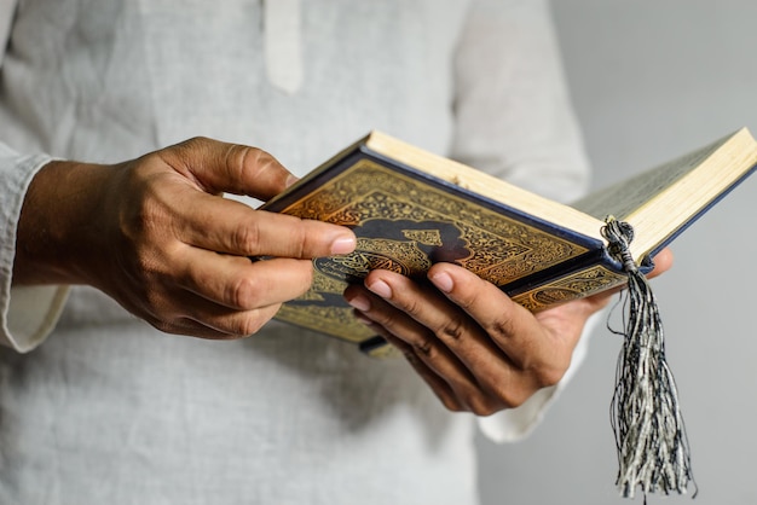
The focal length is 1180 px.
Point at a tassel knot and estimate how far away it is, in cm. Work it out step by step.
Position in the image: (646, 388)
Edges: (622, 221), (658, 489)
Span in the image = √((658 − 622)² + (489 − 221)²) = 270 px
Actual span ≈ 13.0 cm
Distance from the camera = focal length × actual span ÷ span in the image = 1180 × 13.0 ÷ 270 = 56.8 cm
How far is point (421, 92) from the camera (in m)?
0.823
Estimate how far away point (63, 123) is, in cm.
74.3
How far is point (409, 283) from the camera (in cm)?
61.1
